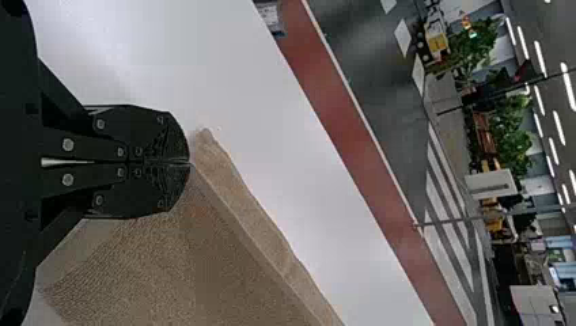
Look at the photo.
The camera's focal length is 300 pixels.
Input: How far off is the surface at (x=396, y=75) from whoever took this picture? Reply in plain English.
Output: The distance from the camera to the surface at (x=396, y=75) is 4.92 m.
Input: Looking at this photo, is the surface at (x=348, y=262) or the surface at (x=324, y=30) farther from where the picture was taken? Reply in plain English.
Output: Ranking the surface at (x=348, y=262) and the surface at (x=324, y=30) by depth, the farther comes out as the surface at (x=324, y=30).
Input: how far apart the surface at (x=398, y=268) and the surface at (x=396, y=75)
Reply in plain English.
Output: The 3D distance between the surface at (x=398, y=268) and the surface at (x=396, y=75) comes to 4.85 m.
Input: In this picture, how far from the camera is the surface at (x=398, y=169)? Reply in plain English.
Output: The camera depth at the surface at (x=398, y=169) is 3.64 m.
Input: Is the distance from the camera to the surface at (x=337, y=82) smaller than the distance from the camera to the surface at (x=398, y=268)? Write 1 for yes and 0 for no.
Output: 0
